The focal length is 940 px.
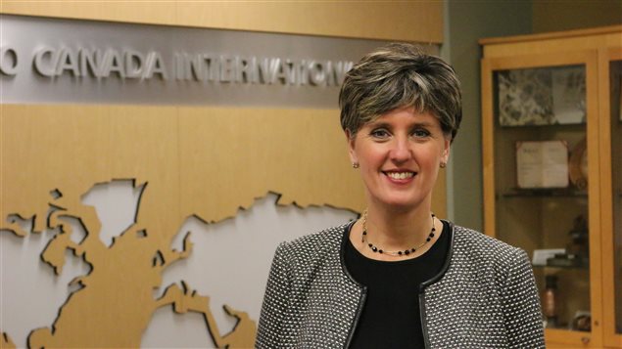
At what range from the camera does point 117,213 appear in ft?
11.5

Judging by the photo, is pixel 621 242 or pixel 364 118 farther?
pixel 621 242

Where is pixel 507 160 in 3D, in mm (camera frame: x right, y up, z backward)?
(989, 69, -4723)

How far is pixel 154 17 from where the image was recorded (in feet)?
11.9

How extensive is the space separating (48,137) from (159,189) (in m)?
0.49

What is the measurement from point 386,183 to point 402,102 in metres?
0.14

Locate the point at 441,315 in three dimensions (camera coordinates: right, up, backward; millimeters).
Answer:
(228, -246, -1644)

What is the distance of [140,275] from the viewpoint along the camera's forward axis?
3.59 meters

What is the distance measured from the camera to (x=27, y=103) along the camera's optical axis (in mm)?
3342

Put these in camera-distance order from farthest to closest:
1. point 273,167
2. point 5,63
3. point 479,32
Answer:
point 479,32 > point 273,167 > point 5,63

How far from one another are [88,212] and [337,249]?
1867 mm

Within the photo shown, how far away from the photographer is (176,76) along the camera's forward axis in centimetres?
371

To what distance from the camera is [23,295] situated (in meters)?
3.29

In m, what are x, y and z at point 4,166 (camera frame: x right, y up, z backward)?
(-1.06, 0.03, -3.26)

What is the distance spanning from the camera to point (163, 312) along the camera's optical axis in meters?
3.66

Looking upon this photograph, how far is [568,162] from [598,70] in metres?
0.47

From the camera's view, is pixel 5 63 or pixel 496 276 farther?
pixel 5 63

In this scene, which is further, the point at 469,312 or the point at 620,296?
the point at 620,296

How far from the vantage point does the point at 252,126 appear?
3938 millimetres

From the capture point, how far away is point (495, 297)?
164 centimetres

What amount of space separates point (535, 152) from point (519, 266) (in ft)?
10.1

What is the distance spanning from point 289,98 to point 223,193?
0.55m

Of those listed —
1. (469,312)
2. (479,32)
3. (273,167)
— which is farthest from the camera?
(479,32)
